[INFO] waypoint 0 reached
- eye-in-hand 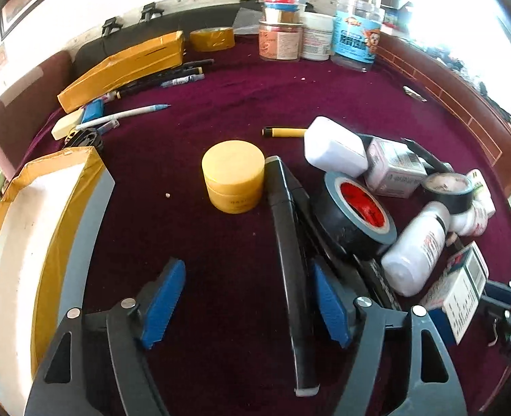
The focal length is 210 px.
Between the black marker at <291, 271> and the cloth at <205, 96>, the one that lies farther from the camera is the cloth.
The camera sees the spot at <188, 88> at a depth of 25 centimeters.
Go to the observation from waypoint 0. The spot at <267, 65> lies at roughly 30 centimeters from the camera.
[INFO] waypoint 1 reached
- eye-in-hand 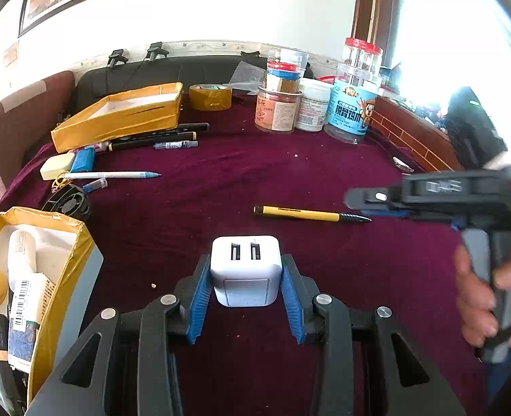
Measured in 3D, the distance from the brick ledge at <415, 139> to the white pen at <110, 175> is 120 centimeters.
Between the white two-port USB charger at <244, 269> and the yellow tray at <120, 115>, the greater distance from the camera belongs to the yellow tray.
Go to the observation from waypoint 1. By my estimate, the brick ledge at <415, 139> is 80 centimeters from the camera.
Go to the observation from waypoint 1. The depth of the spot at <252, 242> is 12 centimeters.
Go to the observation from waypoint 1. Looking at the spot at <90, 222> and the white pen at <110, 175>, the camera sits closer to the spot at <90, 222>.
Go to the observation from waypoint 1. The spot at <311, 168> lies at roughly 29 centimeters from the camera.
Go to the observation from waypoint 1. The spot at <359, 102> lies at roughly 34 centimeters from the camera.
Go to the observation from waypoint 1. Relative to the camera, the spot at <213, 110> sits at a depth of 44 centimeters.
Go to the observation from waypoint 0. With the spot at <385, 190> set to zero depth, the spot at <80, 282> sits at -5 centimeters.
